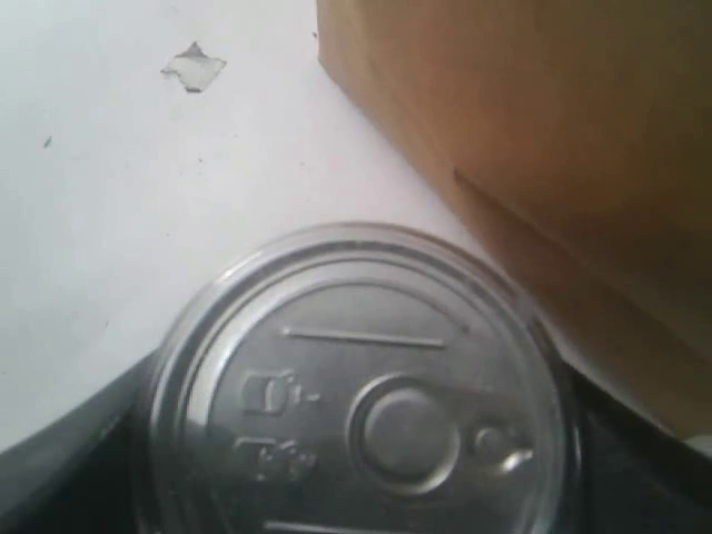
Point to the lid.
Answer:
(362, 389)

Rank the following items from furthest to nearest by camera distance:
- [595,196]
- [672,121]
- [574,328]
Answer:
1. [574,328]
2. [595,196]
3. [672,121]

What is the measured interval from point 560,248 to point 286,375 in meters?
0.096

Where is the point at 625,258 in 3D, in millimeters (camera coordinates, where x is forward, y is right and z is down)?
(130, 64, 4)

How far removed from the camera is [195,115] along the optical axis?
23.8 cm

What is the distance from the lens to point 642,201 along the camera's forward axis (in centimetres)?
11.0

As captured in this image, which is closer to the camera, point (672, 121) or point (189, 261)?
point (672, 121)

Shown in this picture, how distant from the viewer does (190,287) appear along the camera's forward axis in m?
0.219

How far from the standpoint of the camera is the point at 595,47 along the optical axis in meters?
0.093

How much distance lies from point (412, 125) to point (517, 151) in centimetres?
5.7

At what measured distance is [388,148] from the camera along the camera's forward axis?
0.234m

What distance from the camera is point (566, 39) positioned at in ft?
0.319

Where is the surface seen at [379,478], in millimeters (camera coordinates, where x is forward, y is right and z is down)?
(80, 4, 34)

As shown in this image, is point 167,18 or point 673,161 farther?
point 167,18

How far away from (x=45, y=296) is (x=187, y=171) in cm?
7.4

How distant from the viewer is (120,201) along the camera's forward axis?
0.749 feet

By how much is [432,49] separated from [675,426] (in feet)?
0.491

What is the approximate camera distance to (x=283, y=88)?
9.49 inches
